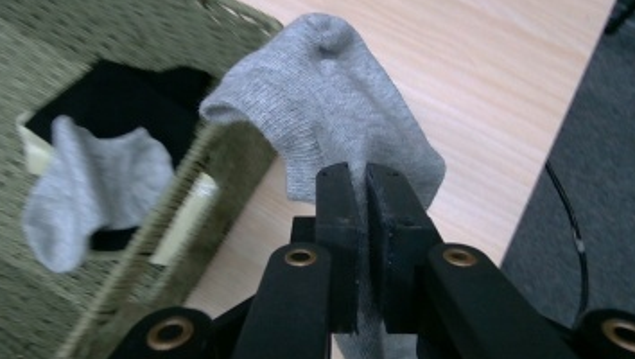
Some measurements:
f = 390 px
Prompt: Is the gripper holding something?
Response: Yes, the gripper is holding a piece of grey fabric.

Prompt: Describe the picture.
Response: A black gripper holds a grey knitted sock over a light wooden table, beside a woven green basket with grey and black fabric items inside.

Prompt: I want the one farther from the camera, the point at (223, 279) or the grey sock at pixel (336, 126).
Response: the point at (223, 279)

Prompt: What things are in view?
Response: A black gripper, grey socks, black fabric, a woven basket, a light wooden table, a dark carpet and a black cable are in view.

Prompt: Which has the larger distance to the camera, the point at (510, 149) or the point at (382, 268)?
Response: the point at (510, 149)

